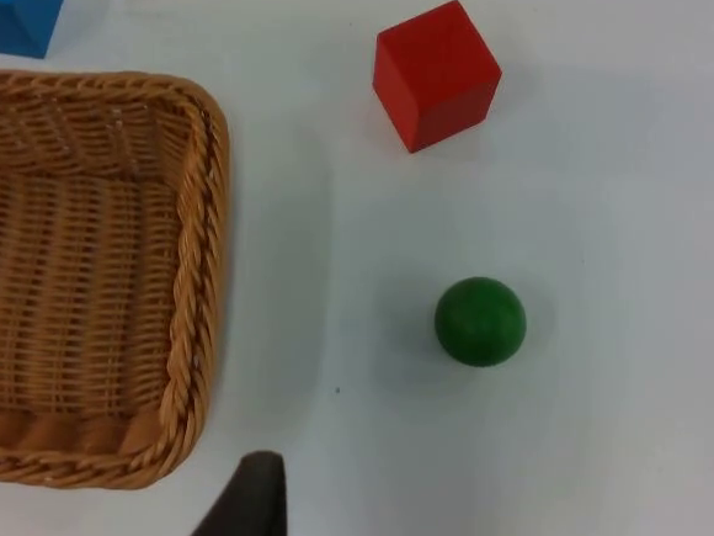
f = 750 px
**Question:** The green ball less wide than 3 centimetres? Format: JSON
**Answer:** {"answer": false}

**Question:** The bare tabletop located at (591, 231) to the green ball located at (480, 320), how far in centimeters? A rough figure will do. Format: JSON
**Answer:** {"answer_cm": 10}

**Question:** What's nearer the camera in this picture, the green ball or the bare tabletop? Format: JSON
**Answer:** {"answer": "green ball"}

